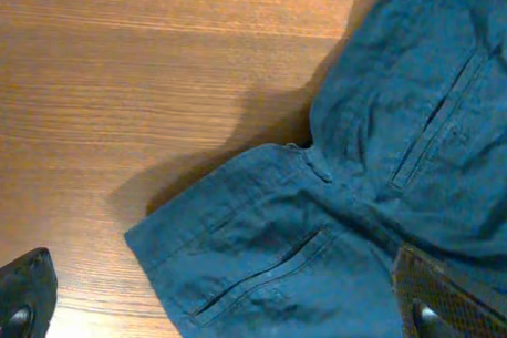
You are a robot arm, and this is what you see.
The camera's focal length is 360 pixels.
tool tip to the shorts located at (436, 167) along axis = 7.9 inches
side offset from the fingertips to the shorts = Right: 7.3 inches
